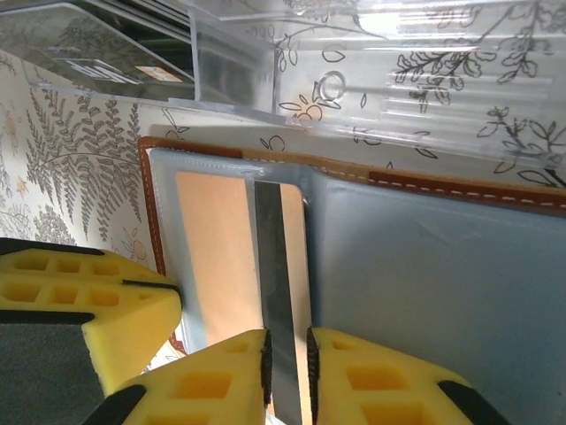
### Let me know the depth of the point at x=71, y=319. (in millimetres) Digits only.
104

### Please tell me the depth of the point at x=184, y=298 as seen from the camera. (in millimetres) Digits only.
141

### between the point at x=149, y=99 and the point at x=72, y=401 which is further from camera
point at x=149, y=99

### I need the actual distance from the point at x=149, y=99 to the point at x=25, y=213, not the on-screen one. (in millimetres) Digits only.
203

